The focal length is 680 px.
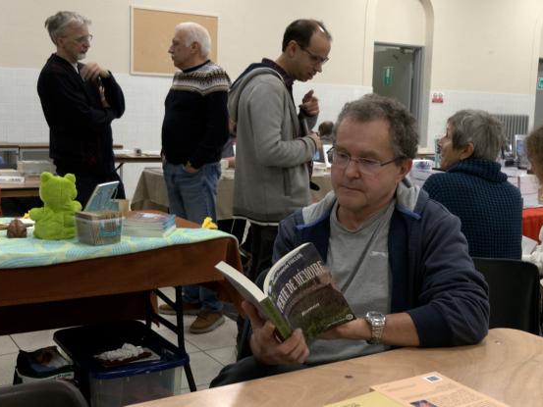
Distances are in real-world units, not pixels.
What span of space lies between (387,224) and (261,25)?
281 inches

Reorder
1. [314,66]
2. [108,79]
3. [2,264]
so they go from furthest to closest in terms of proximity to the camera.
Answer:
[108,79] → [314,66] → [2,264]

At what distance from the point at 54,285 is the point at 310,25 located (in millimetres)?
1653

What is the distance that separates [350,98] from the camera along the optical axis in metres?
9.44

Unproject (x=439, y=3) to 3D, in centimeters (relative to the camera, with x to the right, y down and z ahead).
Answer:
(247, -295, 1000)

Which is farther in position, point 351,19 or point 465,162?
point 351,19

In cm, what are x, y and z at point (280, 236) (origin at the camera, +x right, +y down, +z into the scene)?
(2, 9, 187)

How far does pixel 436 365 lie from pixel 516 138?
6291 millimetres

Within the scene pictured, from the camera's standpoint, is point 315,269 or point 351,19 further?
point 351,19

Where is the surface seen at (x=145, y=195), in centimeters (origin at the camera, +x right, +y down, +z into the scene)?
(-95, -6, 511)

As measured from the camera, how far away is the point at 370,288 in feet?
5.68

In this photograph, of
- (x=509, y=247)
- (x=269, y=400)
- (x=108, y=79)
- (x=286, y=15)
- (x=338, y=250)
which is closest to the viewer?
(x=269, y=400)

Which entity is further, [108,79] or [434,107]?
[434,107]

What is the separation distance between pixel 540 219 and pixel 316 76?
5483 millimetres

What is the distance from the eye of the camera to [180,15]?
795 centimetres

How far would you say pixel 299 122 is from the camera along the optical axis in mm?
3307

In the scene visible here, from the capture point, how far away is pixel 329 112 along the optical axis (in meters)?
9.25

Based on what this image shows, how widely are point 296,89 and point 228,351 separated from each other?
5823mm

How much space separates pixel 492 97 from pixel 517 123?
693 millimetres

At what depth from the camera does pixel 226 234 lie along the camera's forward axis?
2620 mm

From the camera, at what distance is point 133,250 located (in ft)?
7.85

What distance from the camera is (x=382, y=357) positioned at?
4.86ft

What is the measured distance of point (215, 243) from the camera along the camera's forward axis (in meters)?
2.59
